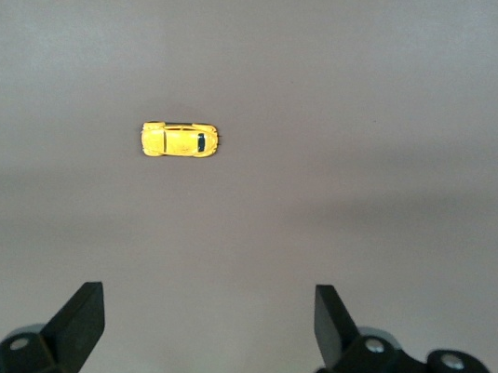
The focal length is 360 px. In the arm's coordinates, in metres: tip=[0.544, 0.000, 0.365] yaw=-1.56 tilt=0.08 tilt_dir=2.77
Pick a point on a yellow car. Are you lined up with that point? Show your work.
Yellow car: pixel (164, 139)
Going straight down, the gripper lands at: (233, 154)
Gap right in the image ≈ -0.093 m
Gap up in the image ≈ 0.027 m
Image right, in the arm's axes = (cos(yaw), sin(yaw)) = (cos(-1.56), sin(-1.56)) = (0.011, -1.000)
Image up, in the arm's axes = (-sin(yaw), cos(yaw)) = (1.000, 0.011)
Move = gap right · image right + gap up · image up = -0.093 · (0.011, -1.000) + 0.027 · (1.000, 0.011) = (0.026, 0.093) m
Goal = tip + move = (0.544, 0.000) + (0.026, 0.093) = (0.570, 0.093) m
Length of the move = √(0.026² + 0.093²) = 0.097 m
Lined up (within 0.02 m)? 0.097 ≥ 0.02, so no
